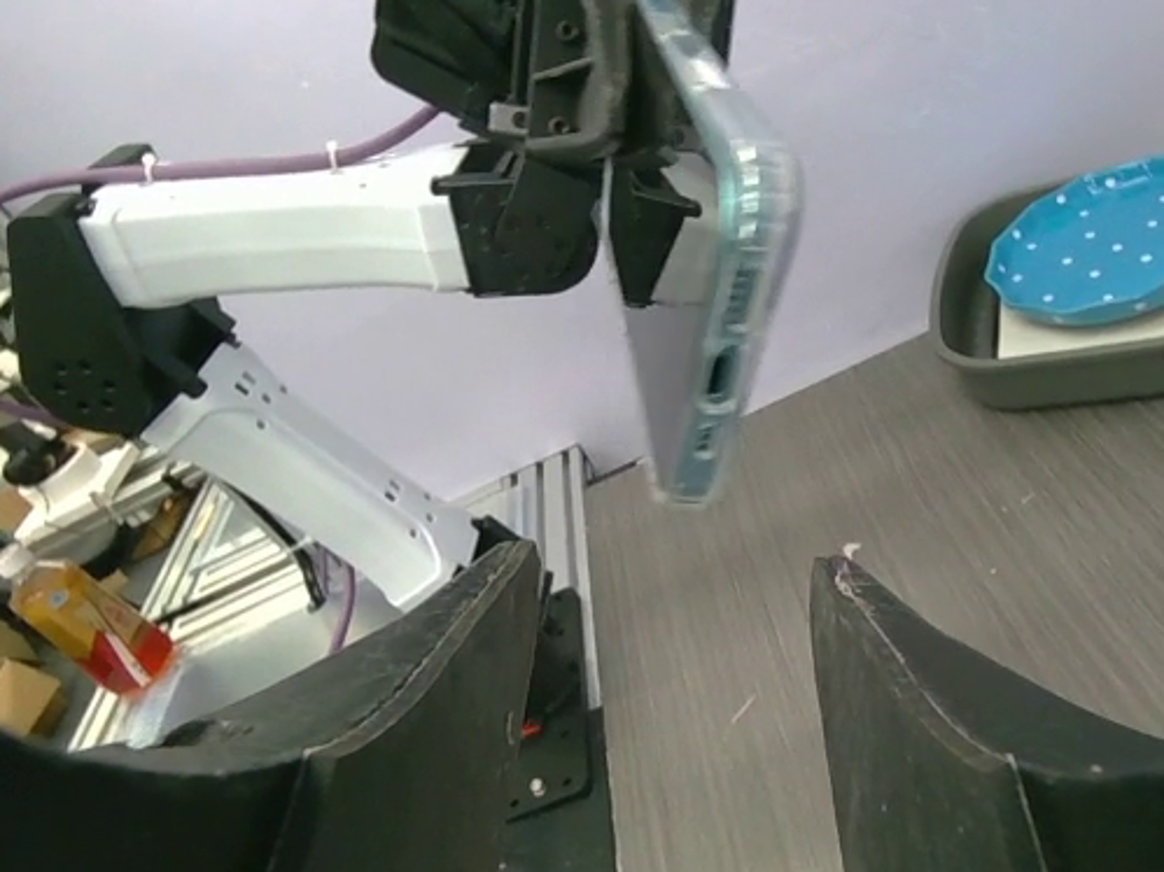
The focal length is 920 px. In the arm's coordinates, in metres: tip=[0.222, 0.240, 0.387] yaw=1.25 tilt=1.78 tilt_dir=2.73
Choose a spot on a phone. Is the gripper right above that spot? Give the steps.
Phone: at (707, 313)
Going straight down, the gripper lands: below the picture
Offset right in the picture ≈ 0.017 m
Offset up in the picture ≈ 0.031 m
Picture right, in the arm's axes = (cos(yaw), sin(yaw)) = (cos(1.25), sin(1.25)) = (0.315, 0.949)
Picture up, in the arm's axes = (-sin(yaw), cos(yaw)) = (-0.949, 0.315)
Move = offset right * picture right + offset up * picture up = 0.017 * (0.315, 0.949) + 0.031 * (-0.949, 0.315) = (-0.024, 0.026) m
New position = tip + move = (0.222, 0.240) + (-0.024, 0.026) = (0.198, 0.266) m
Distance to move = sqrt((-0.024)^2 + 0.026^2) = 0.035 m
Lined up (within 0.02 m)? 0.035 >= 0.02, so no
